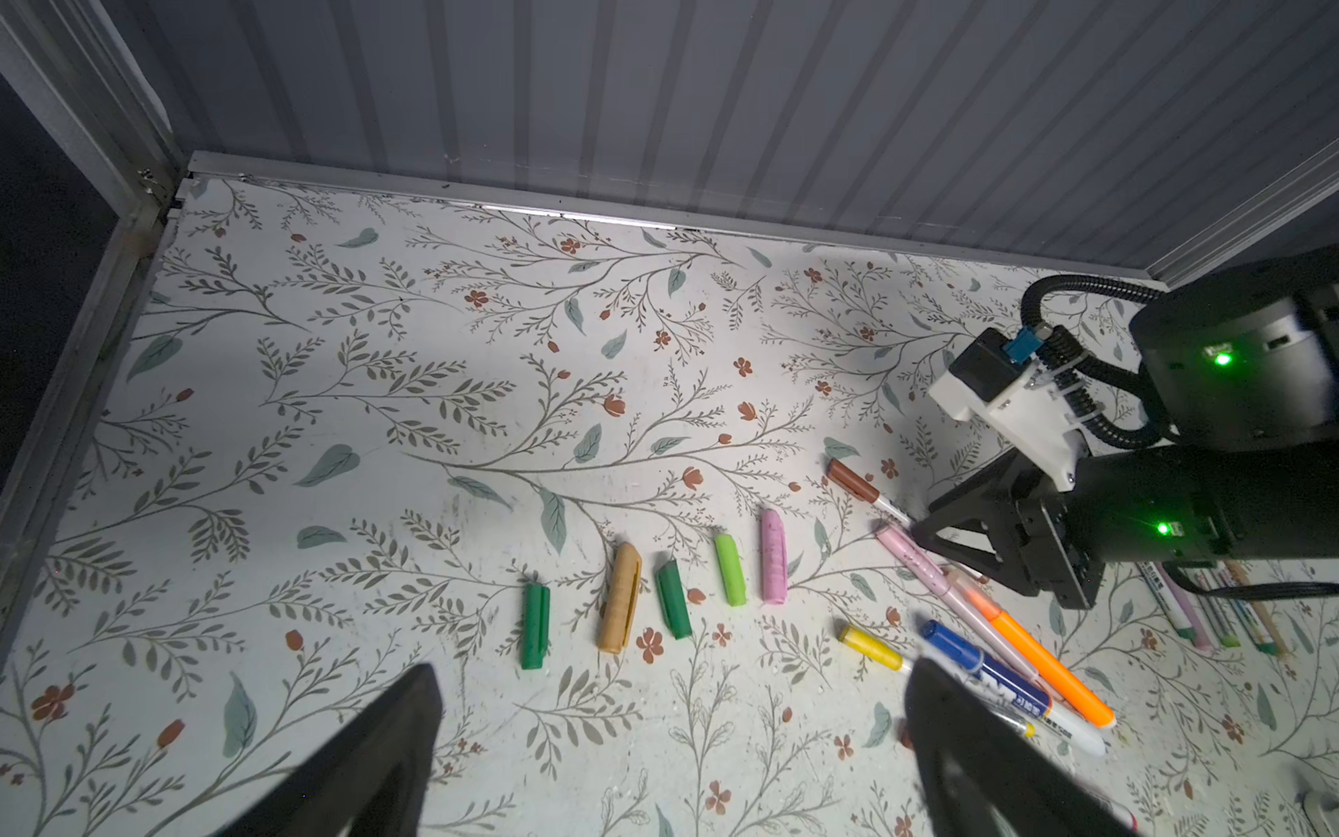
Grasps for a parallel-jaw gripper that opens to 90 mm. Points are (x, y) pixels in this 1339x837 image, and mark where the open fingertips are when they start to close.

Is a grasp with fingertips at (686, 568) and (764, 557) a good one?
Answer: No

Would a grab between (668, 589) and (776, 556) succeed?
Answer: No

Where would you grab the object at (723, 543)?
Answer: [[713, 518], [745, 628]]

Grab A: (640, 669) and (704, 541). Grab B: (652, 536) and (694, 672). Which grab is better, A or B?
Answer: B

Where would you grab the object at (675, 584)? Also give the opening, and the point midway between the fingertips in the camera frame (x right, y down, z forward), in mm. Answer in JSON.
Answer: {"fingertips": [[655, 548], [691, 658]], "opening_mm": 63, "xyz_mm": [2, 105, 289]}

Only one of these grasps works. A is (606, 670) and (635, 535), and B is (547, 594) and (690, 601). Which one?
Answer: A

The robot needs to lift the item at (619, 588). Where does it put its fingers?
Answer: [[610, 674], [629, 531]]

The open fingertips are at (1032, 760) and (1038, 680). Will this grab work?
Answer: Yes

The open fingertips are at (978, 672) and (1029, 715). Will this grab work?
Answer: No

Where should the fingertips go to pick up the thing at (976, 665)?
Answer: [[985, 647], [986, 709]]

